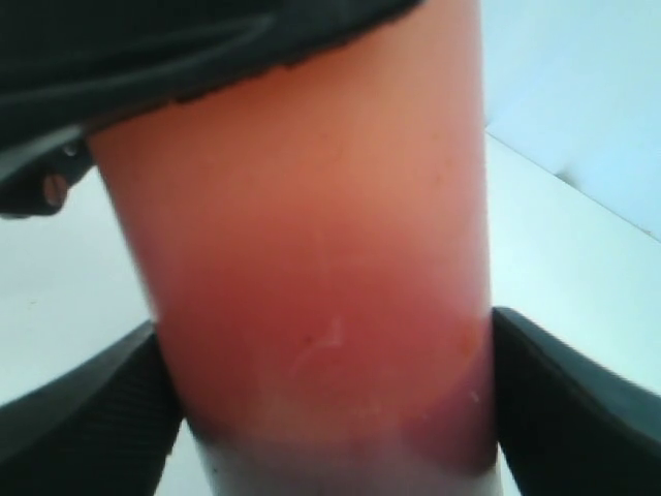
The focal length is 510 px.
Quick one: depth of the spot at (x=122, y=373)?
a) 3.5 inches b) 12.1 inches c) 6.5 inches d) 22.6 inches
a) 3.5 inches
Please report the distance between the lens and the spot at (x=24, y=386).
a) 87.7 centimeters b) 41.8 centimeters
b) 41.8 centimeters
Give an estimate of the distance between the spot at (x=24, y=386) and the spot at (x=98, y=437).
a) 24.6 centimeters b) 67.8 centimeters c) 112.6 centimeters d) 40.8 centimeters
d) 40.8 centimeters
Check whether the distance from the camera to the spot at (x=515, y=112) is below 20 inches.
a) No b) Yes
a) No
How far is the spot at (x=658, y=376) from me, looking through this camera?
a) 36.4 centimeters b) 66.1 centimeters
a) 36.4 centimeters
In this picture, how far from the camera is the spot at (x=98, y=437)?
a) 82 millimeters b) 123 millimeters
a) 82 millimeters
